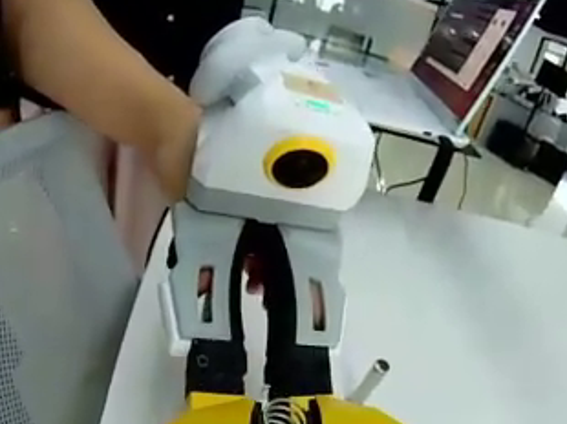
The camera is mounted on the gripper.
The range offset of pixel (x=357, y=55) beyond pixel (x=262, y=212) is 4.68 m.
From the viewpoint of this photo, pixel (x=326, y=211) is 0.17 m away.
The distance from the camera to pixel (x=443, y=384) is 0.32 m.
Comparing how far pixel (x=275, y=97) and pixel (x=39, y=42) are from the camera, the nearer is pixel (x=275, y=97).
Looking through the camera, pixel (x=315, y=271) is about 0.18 m away.
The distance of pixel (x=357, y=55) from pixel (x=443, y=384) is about 5.14 m.
